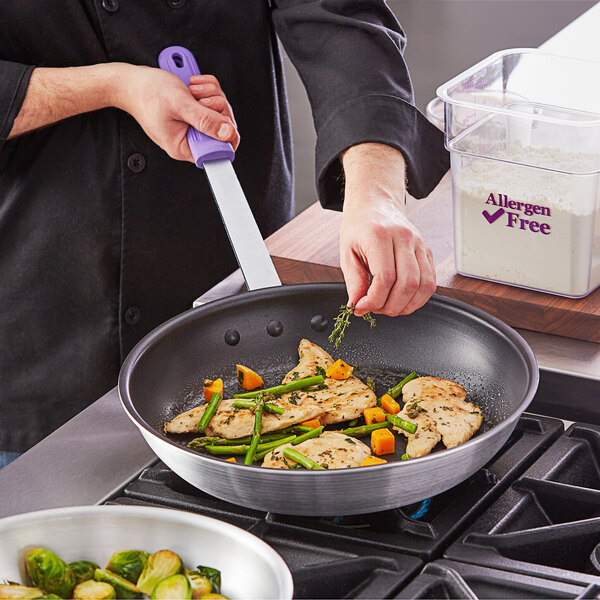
### How much does the asparagus spear at (285, 387) measure along its longest side?
0.08 m.

### Measure the cooked chicken breast slice at (292, 403) for me, longest side.
0.17 m.

### Give an estimate of the overall length of the roasted brussels sprout at (158, 570).
0.03 m.

### I'm wondering whether the cooked chicken breast slice at (292, 403) is less wide than 0.04 m. Answer yes or no.
No.

### What depth does the camera see the cooked chicken breast slice at (292, 403) at?
1.21 m.

